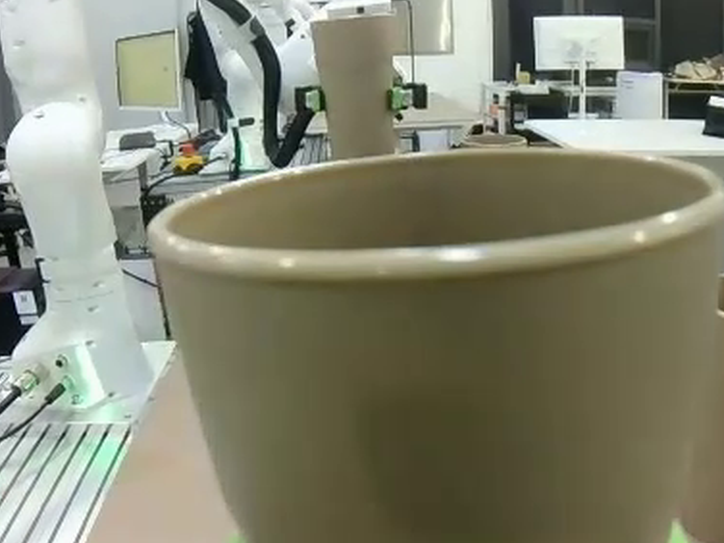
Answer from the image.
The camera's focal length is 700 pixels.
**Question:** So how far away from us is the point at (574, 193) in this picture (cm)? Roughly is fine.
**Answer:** 12 centimeters

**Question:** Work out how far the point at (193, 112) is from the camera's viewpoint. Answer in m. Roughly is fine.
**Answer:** 3.44 meters

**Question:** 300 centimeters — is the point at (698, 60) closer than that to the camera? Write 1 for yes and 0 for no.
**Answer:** 0

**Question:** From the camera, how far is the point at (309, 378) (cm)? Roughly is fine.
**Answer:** 7 centimeters

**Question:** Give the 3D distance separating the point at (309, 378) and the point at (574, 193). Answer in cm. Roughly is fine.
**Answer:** 7 centimeters

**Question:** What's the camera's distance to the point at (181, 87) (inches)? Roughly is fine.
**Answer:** 125 inches

